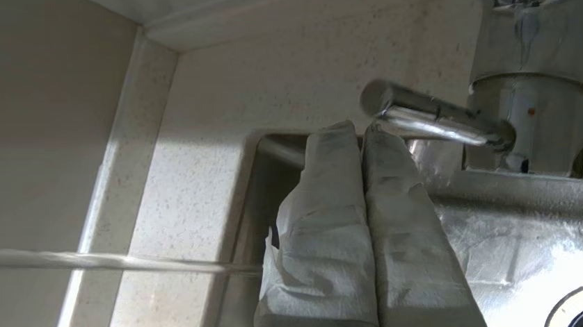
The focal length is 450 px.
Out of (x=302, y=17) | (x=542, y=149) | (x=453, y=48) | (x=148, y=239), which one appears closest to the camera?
(x=542, y=149)

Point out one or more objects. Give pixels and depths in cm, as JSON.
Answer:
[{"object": "faucet lever", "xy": [430, 116], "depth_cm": 12.8}]

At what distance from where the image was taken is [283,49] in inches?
14.95

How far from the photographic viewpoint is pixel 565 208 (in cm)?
38.4

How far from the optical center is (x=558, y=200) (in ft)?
1.274

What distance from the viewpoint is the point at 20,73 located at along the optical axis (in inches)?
16.60

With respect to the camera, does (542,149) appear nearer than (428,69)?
Yes

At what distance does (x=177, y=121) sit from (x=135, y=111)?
49 mm

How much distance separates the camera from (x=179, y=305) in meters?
0.401

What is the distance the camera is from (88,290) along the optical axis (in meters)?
0.471

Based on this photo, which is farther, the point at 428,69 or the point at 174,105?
the point at 174,105

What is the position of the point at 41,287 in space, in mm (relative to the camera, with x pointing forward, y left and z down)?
(450, 243, 121)

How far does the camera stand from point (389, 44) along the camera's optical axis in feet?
0.986

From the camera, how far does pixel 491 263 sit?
0.428 m

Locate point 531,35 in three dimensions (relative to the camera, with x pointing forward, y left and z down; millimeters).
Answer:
(161, -87, -47)

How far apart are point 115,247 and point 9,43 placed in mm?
217

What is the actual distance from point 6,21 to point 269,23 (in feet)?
0.767

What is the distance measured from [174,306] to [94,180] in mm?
162
